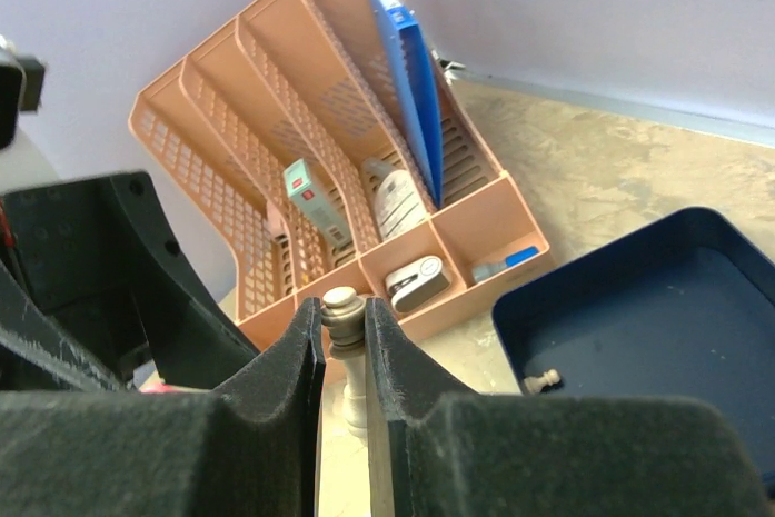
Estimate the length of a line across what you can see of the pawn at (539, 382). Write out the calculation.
Physical size ≈ 2.8 cm
Opposite edges: (525, 387), (559, 376)
Size in pixels = √((559 - 525)² + (387 - 376)²) = 36 px
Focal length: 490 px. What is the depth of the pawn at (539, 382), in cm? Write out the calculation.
Depth = focal length × physical size / size in pixels = 490 × 2.8 / 36 = 38.1 cm
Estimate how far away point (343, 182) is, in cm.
58.1
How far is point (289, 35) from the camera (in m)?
0.560
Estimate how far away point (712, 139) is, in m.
0.447
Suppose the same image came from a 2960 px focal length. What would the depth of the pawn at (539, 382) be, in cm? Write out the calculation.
Depth = focal length × physical size / size in pixels = 2960 × 2.8 / 36 = 230.2 cm
